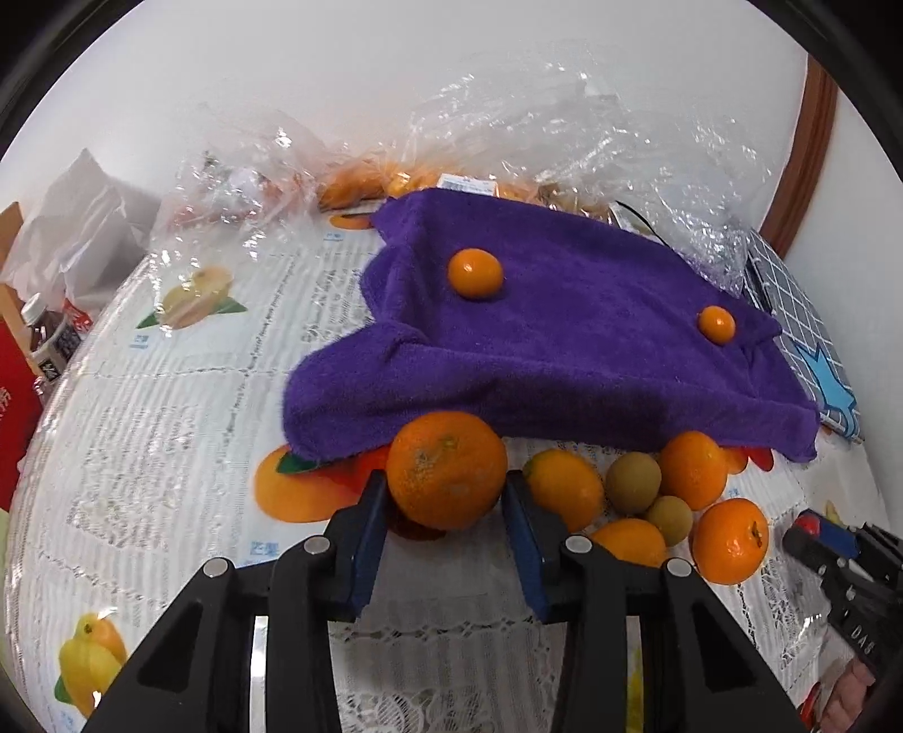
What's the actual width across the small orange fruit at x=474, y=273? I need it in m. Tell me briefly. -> About 0.033 m across.
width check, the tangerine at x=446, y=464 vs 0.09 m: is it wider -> No
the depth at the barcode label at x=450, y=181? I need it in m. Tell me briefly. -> It's 0.299 m away.
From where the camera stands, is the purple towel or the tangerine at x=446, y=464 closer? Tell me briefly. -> Closer: the tangerine
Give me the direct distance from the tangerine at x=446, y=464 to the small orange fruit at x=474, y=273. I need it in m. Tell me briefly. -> It's about 0.130 m.
